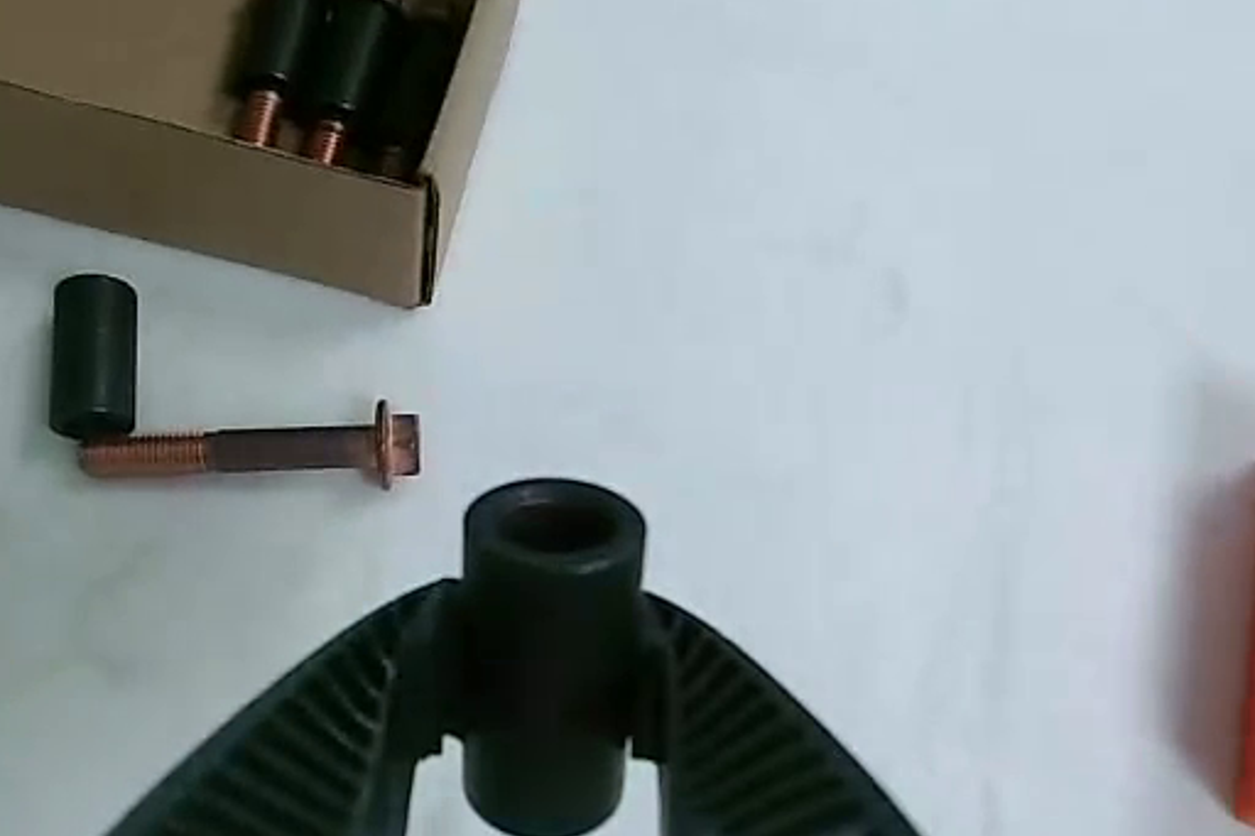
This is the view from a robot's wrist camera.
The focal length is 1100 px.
Q1. What distance separates the black sleeve seen at [552, 614] from the camera?
A1. 123mm

Q2. What distance separates the loose bolt seen at [253, 452] from the camera?
A2. 243mm

Q3. What distance separates the loose sleeve seen at [96, 356] from the camera?
A3. 240mm

Q4. What's the span of the loose sleeve seen at [96, 356] along its longest direction?
A4. 37mm

Q5. How much is the distance from the loose sleeve seen at [96, 356] to the loose bolt seen at [253, 452]?
A5. 39mm

